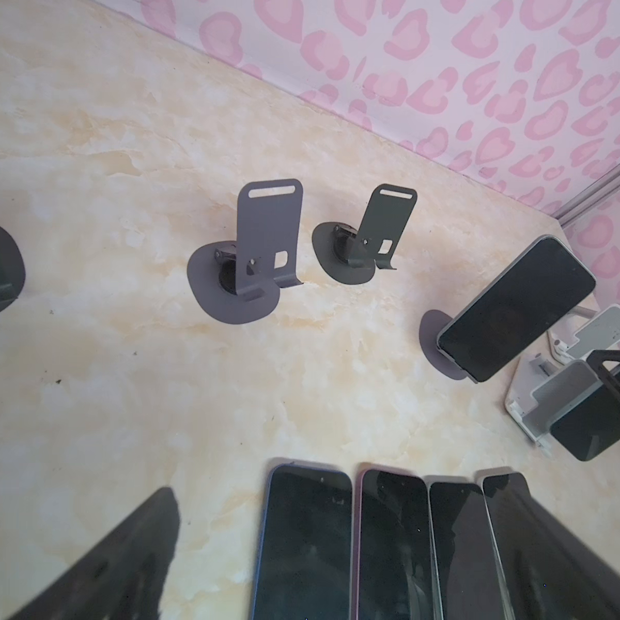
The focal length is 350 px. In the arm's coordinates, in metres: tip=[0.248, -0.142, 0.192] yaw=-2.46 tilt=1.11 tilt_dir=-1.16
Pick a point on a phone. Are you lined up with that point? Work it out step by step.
Phone: pixel (578, 430)
Spot straight below the gripper: (198, 534)
Gap right in the image ≈ 0.343 m
Gap up in the image ≈ 0.086 m
Image right, in the arm's axes = (cos(yaw), sin(yaw)) = (cos(-2.46), sin(-2.46)) = (-0.777, -0.630)
Image up, in the arm's axes = (-sin(yaw), cos(yaw)) = (0.630, -0.777)
Move = gap right × image right + gap up × image up = 0.343 × (-0.777, -0.630) + 0.086 × (0.630, -0.777) = (-0.212, -0.283) m
New position = tip + move = (0.248, -0.142) + (-0.212, -0.283) = (0.036, -0.425) m
Distance to move = √((-0.212)² + (-0.283)²) = 0.354 m
Lined up (within 0.02 m)? 0.354 ≥ 0.02, so no
